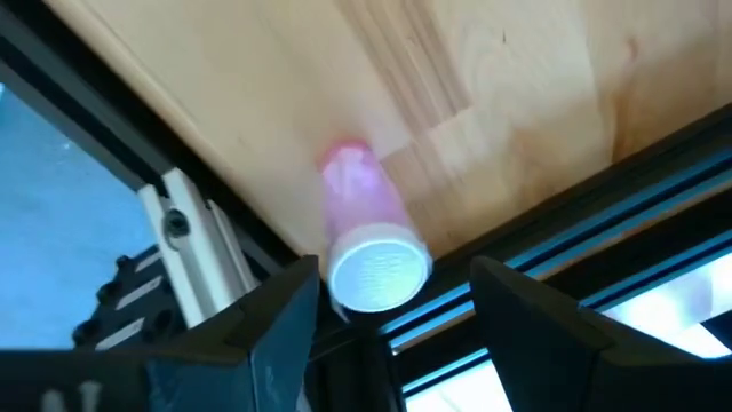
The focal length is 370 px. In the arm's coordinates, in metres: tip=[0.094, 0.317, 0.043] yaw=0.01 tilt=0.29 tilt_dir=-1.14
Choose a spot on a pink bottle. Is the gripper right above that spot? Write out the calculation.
Pink bottle: at (380, 255)
Spot straight below the gripper: (401, 269)
Offset right in the image ≈ -0.008 m
Offset up in the image ≈ 0.015 m
Image right, in the arm's axes = (cos(yaw), sin(yaw)) = (cos(0.01), sin(0.01)) = (1.000, 0.010)
Image up, in the arm's axes = (-sin(yaw), cos(yaw)) = (-0.010, 1.000)
Move = offset right · image right + offset up · image up = -0.008 · (1.000, 0.010) + 0.015 · (-0.010, 1.000) = (-0.008, 0.015) m
Goal = tip + move = (0.094, 0.317) + (-0.008, 0.015) = (0.086, 0.332) m
Length of the move = √((-0.008)² + 0.015²) = 0.017 m
Lined up (within 0.02 m)? 0.017 < 0.02, so yes
